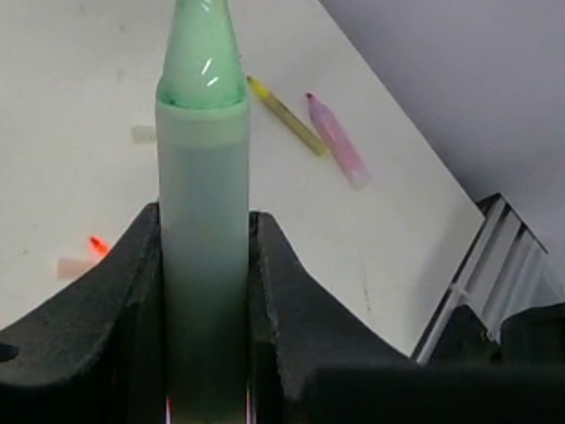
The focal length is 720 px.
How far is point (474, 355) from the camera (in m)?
0.651
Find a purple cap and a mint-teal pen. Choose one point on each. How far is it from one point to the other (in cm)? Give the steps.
Purple cap: pixel (335, 139), depth ≈ 68.7 cm
Mint-teal pen: pixel (205, 172), depth ≈ 10.7 cm
Offset across the image ≈ 9.3 cm
Depth offset = 68.7 − 10.7 = 58.0 cm
Distance = √(offset across the image² + depth offset²) = √(9.3² + 58.0²) = 58.7 cm
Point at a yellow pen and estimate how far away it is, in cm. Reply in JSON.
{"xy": [286, 116], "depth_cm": 65.7}
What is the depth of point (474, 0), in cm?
74.5
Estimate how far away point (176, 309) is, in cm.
11.8
